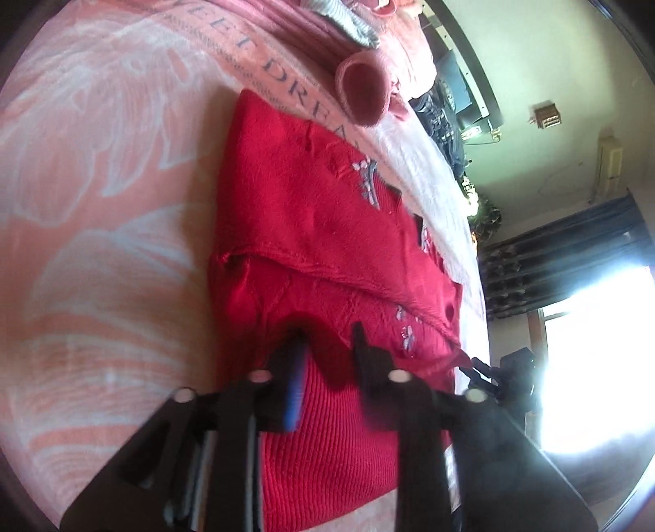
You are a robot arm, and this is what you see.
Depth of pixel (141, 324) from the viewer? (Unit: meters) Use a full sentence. Pixel (141, 324) has a depth from the camera of 0.088m.
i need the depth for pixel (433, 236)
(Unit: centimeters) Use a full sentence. Pixel (433, 236) lies at roughly 49.5cm from the camera.
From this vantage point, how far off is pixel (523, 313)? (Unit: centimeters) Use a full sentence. Looking through the camera, pixel (523, 313) is about 204.9cm away.
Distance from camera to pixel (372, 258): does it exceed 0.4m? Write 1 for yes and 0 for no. 0
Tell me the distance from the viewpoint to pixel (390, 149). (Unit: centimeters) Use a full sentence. Pixel (390, 149) is at a depth of 43.3cm.
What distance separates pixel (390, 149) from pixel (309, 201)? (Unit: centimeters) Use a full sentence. distance from pixel (390, 149) to pixel (309, 201) is roughly 32.3cm
